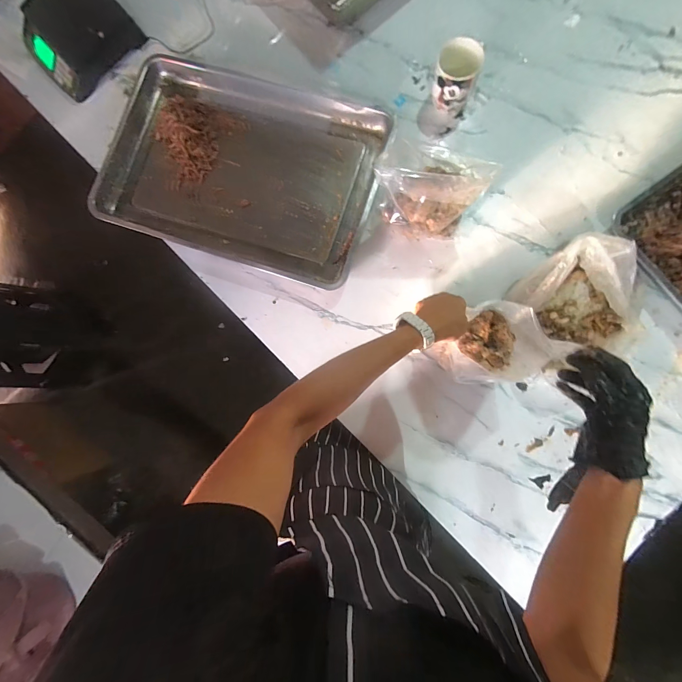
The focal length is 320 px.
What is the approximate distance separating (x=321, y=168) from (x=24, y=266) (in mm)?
1602

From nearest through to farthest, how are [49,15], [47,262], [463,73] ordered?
[463,73], [49,15], [47,262]

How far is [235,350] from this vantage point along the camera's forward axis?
1416 millimetres

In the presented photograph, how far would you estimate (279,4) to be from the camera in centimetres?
71.4

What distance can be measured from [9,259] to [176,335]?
0.843 metres

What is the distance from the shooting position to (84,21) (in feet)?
2.227

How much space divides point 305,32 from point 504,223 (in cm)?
61.4

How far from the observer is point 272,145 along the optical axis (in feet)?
2.263

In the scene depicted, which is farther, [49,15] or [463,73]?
[49,15]

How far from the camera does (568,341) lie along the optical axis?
0.590m

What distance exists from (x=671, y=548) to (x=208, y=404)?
1995mm

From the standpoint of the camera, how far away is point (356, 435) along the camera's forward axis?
0.631m

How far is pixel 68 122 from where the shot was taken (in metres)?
0.740

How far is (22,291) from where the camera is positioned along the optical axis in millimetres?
1201

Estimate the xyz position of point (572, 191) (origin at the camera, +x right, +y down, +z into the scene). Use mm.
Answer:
(462, -298, 631)

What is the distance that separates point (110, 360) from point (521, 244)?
1.548 metres

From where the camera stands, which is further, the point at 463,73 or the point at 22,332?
the point at 22,332

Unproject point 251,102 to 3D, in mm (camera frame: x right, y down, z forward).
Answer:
(-195, -520, 690)

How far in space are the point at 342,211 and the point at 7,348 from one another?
1.380 meters

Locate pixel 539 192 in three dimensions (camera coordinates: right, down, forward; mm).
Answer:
(400, -301, 638)

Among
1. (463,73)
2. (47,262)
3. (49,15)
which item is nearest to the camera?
(463,73)

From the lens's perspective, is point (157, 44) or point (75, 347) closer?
point (157, 44)

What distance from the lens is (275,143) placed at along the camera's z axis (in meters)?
0.691
